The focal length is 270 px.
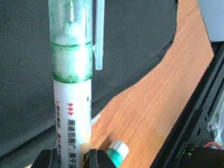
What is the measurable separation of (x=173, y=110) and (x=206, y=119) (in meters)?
0.094

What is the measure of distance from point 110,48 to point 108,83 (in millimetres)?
24

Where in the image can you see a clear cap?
(73, 35)

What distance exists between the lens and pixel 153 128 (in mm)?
374

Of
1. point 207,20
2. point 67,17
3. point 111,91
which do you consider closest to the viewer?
point 67,17

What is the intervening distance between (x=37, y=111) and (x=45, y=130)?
1.6 centimetres

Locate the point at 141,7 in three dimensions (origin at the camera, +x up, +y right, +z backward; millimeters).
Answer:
(58, 22, -204)

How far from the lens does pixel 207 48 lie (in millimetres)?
544

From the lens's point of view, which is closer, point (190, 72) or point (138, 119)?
point (138, 119)

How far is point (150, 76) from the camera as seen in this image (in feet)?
1.225

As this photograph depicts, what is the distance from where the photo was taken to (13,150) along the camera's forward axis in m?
0.135

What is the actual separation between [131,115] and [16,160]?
21.2cm

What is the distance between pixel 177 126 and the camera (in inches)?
16.95

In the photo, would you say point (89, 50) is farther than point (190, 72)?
No

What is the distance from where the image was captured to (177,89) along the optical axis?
0.436 meters

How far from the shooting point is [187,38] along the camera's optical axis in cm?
47.3

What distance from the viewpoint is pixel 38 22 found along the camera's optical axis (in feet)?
0.428

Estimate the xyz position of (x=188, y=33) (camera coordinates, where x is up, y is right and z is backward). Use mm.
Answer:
(88, 129, -477)
